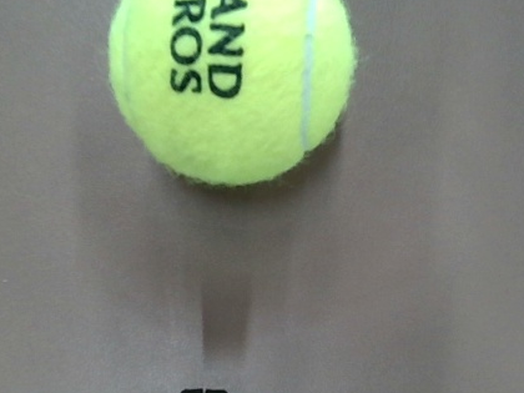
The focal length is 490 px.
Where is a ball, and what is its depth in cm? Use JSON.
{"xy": [232, 44], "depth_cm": 10.3}
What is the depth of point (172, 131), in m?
0.114
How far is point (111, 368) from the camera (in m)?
0.169
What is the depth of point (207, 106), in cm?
10.9
